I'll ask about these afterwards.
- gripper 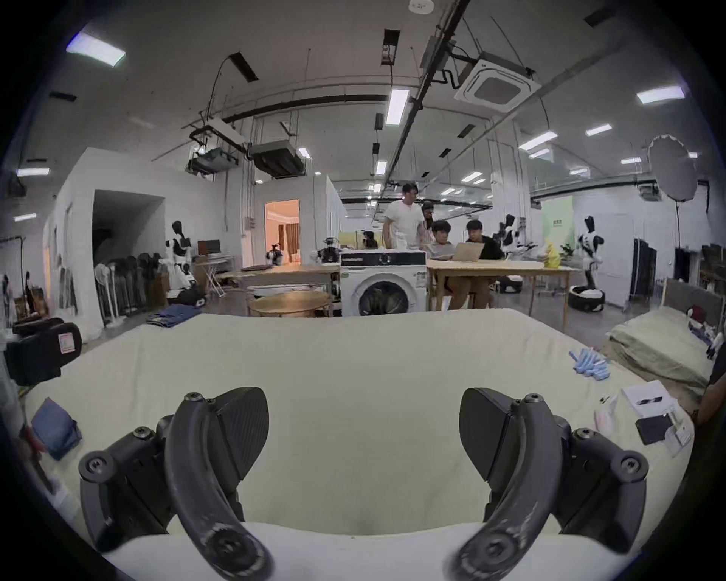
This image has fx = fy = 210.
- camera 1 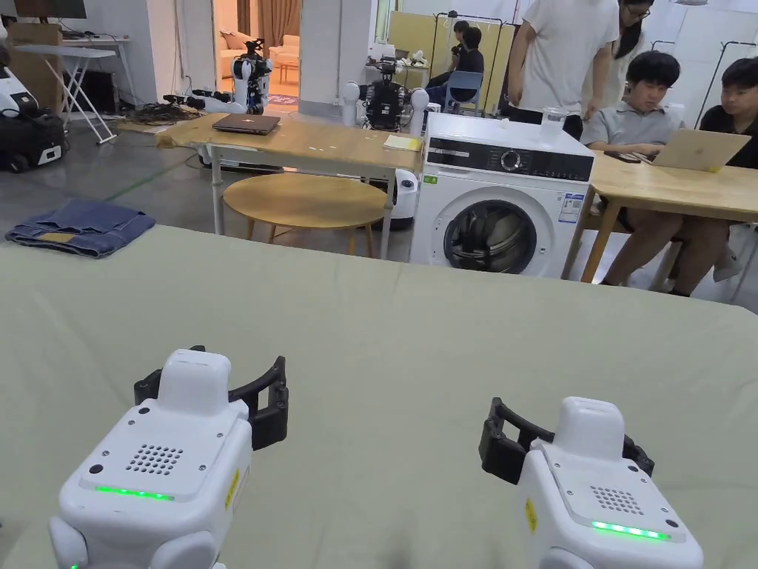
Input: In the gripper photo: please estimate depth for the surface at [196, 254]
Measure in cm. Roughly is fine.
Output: 428
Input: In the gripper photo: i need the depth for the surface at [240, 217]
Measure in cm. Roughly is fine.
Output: 518
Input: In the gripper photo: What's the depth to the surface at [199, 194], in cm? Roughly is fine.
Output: 421
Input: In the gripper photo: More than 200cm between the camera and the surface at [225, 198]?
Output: yes
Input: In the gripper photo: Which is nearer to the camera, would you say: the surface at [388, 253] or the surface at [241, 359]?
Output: surface at [241, 359]
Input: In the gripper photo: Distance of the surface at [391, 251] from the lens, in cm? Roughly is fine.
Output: 139
